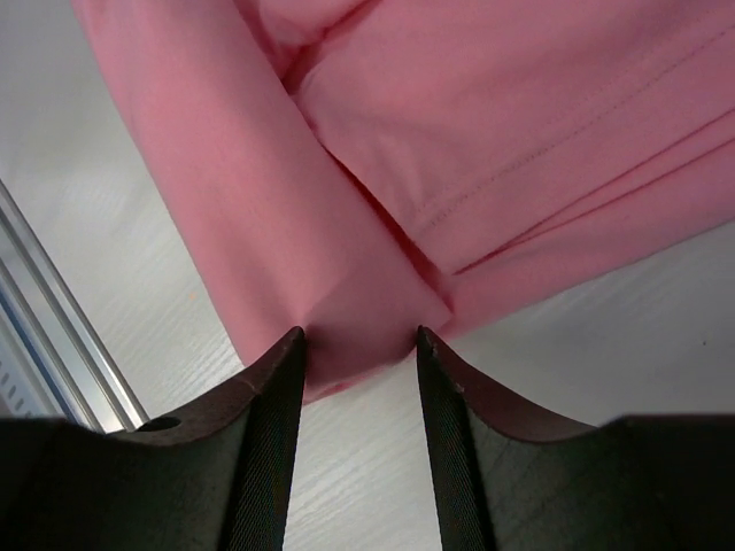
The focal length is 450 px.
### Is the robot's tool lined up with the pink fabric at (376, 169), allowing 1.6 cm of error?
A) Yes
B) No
B) No

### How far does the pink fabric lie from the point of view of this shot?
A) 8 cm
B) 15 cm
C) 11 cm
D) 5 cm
B) 15 cm

